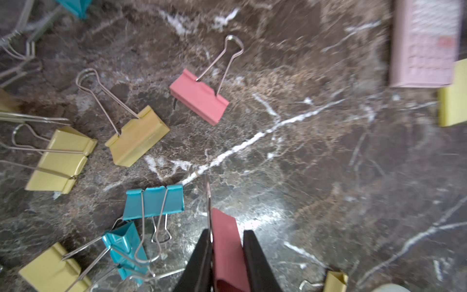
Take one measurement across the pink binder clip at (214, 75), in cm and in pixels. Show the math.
Real span ≈ 8.3 cm
Edges: (190, 108), (241, 41)
Apparent span = √((241 − 190)² + (108 − 41)²) = 84 px
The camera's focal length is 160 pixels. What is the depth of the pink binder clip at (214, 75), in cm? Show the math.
Distance = focal length × real span ÷ apparent span = 160 × 8.3 ÷ 84 = 15.8 cm
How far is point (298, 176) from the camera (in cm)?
19.2
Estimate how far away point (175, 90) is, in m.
0.14
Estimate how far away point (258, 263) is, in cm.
6.7
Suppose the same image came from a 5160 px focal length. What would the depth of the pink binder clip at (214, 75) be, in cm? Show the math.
Distance = focal length × real span ÷ apparent span = 5160 × 8.3 ÷ 84 = 509.9 cm
